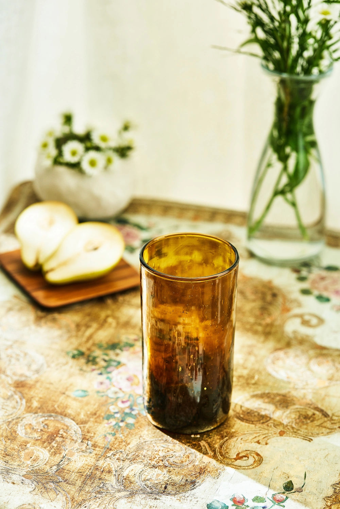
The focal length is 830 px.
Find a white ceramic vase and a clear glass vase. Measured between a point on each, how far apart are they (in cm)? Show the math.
White ceramic vase: at (86, 188), depth ≈ 93.7 cm
Clear glass vase: at (288, 178), depth ≈ 85.5 cm
Gap in the image plane ≈ 21.7 cm
Depth gap = 93.7 - 85.5 = 8.2 cm
Distance = √(gap in the image plane² + depth gap²) = √(21.7² + 8.2²) = 23.2 cm
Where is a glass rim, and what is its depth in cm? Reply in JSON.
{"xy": [189, 278], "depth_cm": 60.7}
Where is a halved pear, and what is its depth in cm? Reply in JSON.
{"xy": [85, 254], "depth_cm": 81.9}
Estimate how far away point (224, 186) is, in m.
1.152
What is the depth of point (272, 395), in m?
0.700
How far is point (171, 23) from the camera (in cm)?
105.9
